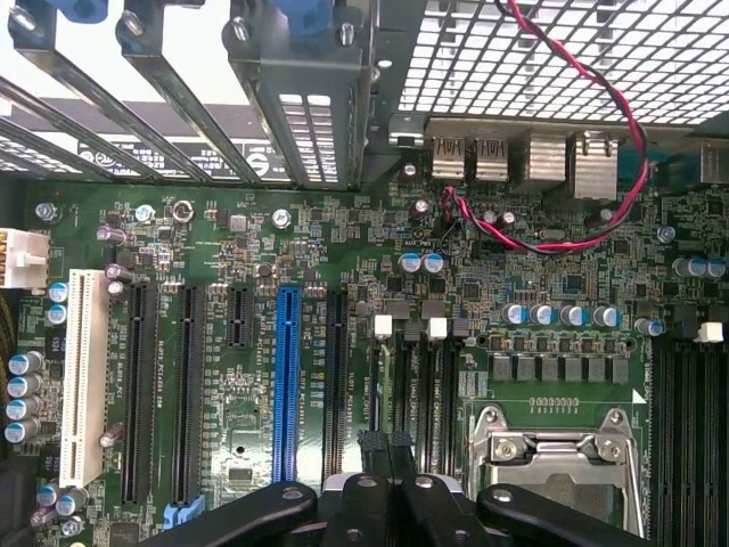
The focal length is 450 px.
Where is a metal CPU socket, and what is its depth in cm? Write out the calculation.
Pixel: (551, 456)
Edges: (477, 457), (639, 473)
Size in pixels = √((639 - 477)² + (473 - 457)²) = 163 px
Actual size ≈ 7.1 cm
Distance = focal length × actual size / size in pixels = 450 × 7.1 / 163 = 19.6 cm
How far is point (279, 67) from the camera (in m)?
0.088
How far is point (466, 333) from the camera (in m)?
0.176
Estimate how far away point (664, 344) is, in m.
0.196
